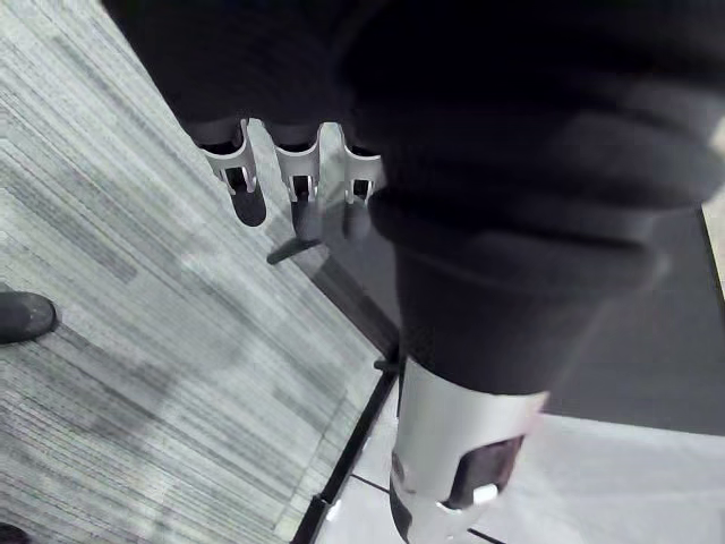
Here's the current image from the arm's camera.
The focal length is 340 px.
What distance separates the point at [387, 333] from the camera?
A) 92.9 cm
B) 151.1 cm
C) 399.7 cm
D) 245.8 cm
A)
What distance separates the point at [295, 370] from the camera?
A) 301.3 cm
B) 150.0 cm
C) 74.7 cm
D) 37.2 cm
C)
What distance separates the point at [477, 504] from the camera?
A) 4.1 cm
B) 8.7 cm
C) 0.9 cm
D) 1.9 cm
B)
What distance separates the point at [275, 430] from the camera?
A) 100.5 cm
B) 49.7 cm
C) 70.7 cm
C)
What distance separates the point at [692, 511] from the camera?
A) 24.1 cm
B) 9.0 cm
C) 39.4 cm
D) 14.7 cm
C)
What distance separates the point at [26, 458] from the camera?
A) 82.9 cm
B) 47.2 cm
B)
